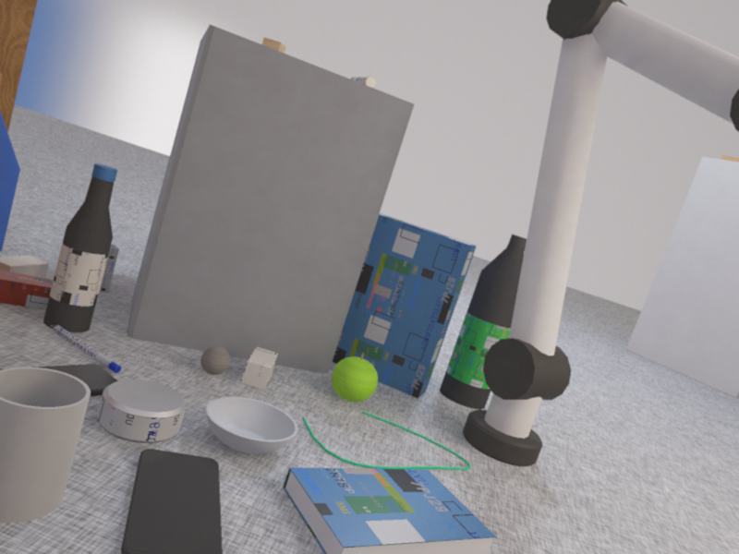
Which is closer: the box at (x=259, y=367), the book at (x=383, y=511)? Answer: The book
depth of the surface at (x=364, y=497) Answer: 60.1 centimetres
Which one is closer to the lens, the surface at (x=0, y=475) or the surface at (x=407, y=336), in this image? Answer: The surface at (x=0, y=475)
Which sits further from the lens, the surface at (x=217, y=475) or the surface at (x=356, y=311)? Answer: The surface at (x=356, y=311)
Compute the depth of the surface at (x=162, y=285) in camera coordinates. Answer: 87.9 centimetres
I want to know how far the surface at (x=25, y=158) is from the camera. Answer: 237.3 centimetres
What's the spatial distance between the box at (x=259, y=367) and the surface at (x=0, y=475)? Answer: 42.1 centimetres
